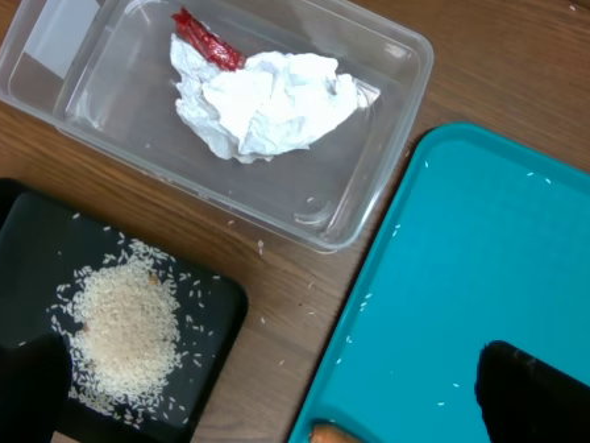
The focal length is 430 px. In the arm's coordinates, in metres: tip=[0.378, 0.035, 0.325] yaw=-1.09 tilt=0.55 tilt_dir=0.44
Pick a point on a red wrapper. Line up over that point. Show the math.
Red wrapper: at (216, 52)
Going straight down, the gripper lands at: (264, 270)
Offset right in the image ≈ -0.048 m
Offset up in the image ≈ 0.201 m
Image right, in the arm's axes = (cos(yaw), sin(yaw)) = (cos(-1.09), sin(-1.09)) = (0.462, -0.887)
Image up, in the arm's axes = (-sin(yaw), cos(yaw)) = (0.887, 0.462)
Move = offset right × image right + offset up × image up = -0.048 × (0.462, -0.887) + 0.201 × (0.887, 0.462) = (0.156, 0.135) m
Goal = tip + move = (0.378, 0.035) + (0.156, 0.135) = (0.534, 0.170) m
Length of the move = √(0.156² + 0.135²) = 0.206 m
Lined up to begin with (within 0.02 m)? 0.206 ≥ 0.02, so no
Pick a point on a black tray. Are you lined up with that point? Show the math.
Black tray: at (26, 243)
Going straight down, the gripper lands at: (264, 270)
Offset right in the image ≈ -0.237 m
Offset up in the image ≈ 0.024 m
Image right, in the arm's axes = (cos(yaw), sin(yaw)) = (cos(-1.09), sin(-1.09)) = (0.462, -0.887)
Image up, in the arm's axes = (-sin(yaw), cos(yaw)) = (0.887, 0.462)
Move = offset right × image right + offset up × image up = -0.237 × (0.462, -0.887) + 0.024 × (0.887, 0.462) = (-0.088, 0.221) m
Goal = tip + move = (0.378, 0.035) + (-0.088, 0.221) = (0.290, 0.256) m
Length of the move = √((-0.088)² + 0.221²) = 0.238 m
Lined up (within 0.02 m)? 0.238 ≥ 0.02, so no
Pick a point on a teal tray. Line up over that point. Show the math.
Teal tray: at (527, 257)
Going straight down, the gripper lands at: (264, 270)
Offset right in the image ≈ 0.261 m
Offset up in the image ≈ 0.016 m
Image right, in the arm's axes = (cos(yaw), sin(yaw)) = (cos(-1.09), sin(-1.09)) = (0.462, -0.887)
Image up, in the arm's axes = (-sin(yaw), cos(yaw)) = (0.887, 0.462)
Move = offset right × image right + offset up × image up = 0.261 × (0.462, -0.887) + 0.016 × (0.887, 0.462) = (0.135, -0.224) m
Goal = tip + move = (0.378, 0.035) + (0.135, -0.224) = (0.513, -0.189) m
Length of the move = √(0.135² + (-0.224)²) = 0.262 m
Lined up to begin with (within 0.02 m)? 0.262 ≥ 0.02, so no
